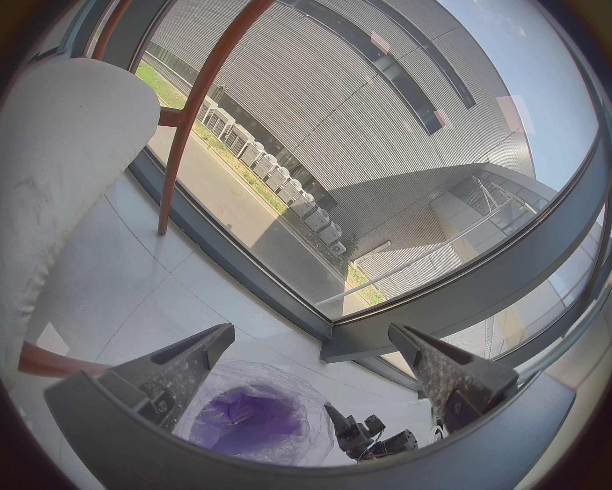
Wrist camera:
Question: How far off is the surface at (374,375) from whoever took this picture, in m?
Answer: Depth: 0.799 meters.

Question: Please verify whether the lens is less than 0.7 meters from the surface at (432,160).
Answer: Yes

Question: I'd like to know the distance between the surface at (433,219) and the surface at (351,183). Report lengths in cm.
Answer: ~24.4 centimeters

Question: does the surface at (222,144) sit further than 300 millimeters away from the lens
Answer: Yes

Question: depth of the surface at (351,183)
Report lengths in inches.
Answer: Around 15.2 inches.

